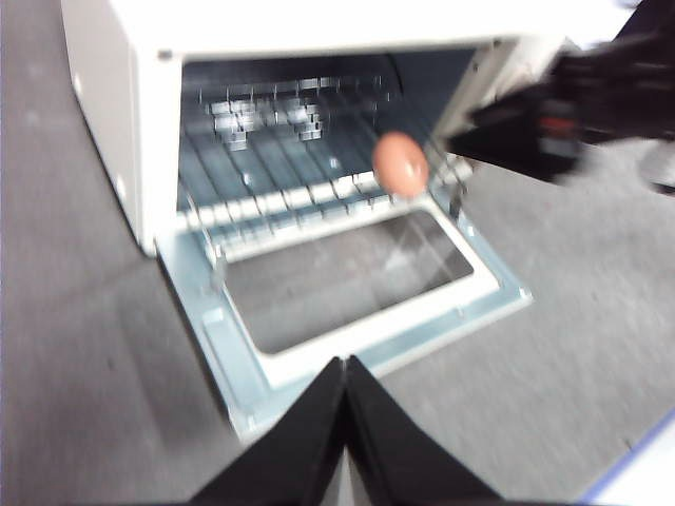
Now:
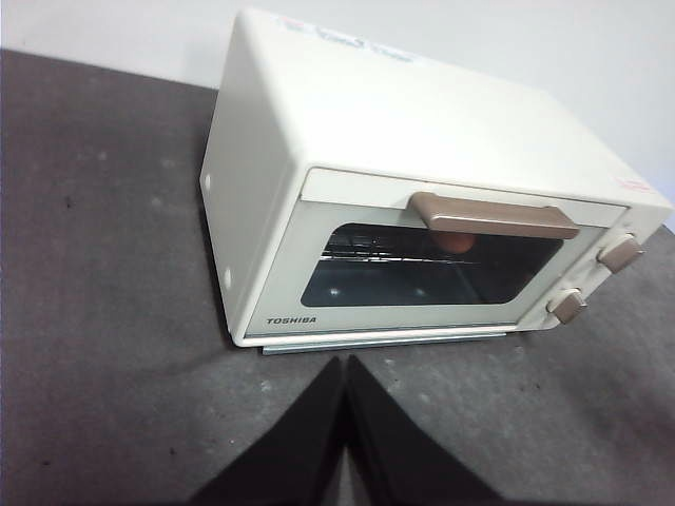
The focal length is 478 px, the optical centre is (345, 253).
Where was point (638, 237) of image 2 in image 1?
[538, 67]
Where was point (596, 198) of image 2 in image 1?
[485, 33]
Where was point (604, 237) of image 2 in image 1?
[503, 74]
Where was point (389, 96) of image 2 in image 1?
out of view
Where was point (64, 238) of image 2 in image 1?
out of view
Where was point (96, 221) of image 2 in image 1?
out of view
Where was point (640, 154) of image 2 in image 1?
out of view
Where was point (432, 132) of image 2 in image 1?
out of view
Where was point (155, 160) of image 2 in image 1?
[20, 69]
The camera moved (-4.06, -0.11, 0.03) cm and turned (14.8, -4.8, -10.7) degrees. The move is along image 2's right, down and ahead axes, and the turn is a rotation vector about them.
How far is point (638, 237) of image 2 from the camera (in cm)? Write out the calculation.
Match in image 1: (538, 67)
Lens distortion: small
Corrected for the turn = (538, 67) rotated by (-14.8, 4.8, 10.7) degrees = (594, 235)
Disparity in x = 594 - 638 = -44 px
Pixels from centre = 594 - 345 = 249 px
Depth = (focal length * move right - pixels from centre * move ahead) / disparity = (478 * (-4.06) - 249 * 0.03) / (-44) = (-1940.68 - 7.47) / (-44) = -1948.15 / (-44) = 44.3 cm
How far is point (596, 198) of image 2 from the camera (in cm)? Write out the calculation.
Match in image 1: (485, 33)
Lens distortion: small
Corrected for the turn = (485, 33) rotated by (-14.8, 4.8, 10.7) degrees = (544, 196)
Disparity in x = 544 - 596 = -52 px
Pixels from centre = 544 - 345 = 199 px
Depth = (focal length * move right - pixels from centre * move ahead) / disparity = (478 * (-4.06) - 199 * 0.03) / (-52) = (-1940.68 - 5.97) / (-52) = -1946.65 / (-52) = 37.4 cm
